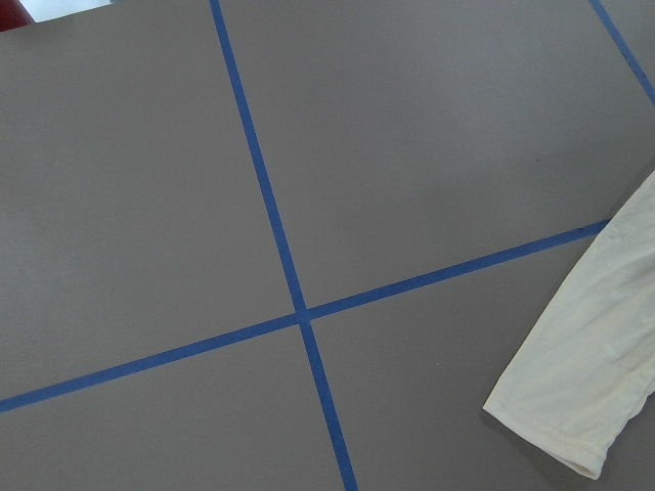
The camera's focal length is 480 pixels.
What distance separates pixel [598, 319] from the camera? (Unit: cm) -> 40.6 cm.
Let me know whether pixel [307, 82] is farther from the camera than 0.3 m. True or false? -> True.
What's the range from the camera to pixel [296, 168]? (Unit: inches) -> 18.1 in.
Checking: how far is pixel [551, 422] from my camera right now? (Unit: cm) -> 38.1 cm.
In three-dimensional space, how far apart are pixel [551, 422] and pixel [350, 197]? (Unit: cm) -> 25.5 cm.
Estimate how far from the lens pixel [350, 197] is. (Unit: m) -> 0.450 m.
